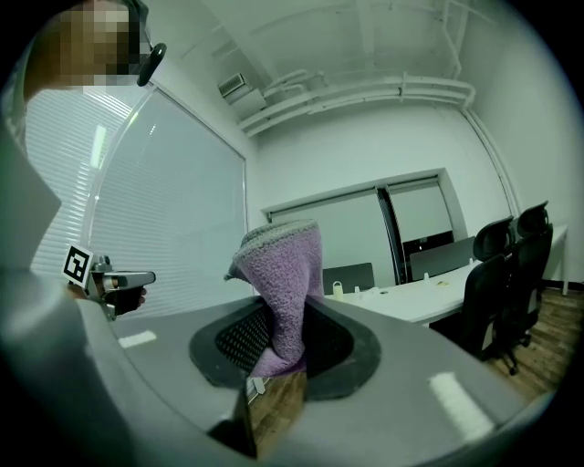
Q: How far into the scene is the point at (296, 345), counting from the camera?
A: 9.0 cm
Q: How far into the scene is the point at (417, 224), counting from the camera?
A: 118.0 cm
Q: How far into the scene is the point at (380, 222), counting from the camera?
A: 129.4 cm
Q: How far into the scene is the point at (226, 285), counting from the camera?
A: 102.4 cm
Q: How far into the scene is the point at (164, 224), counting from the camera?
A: 65.7 cm
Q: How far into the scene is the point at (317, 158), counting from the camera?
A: 149.5 cm
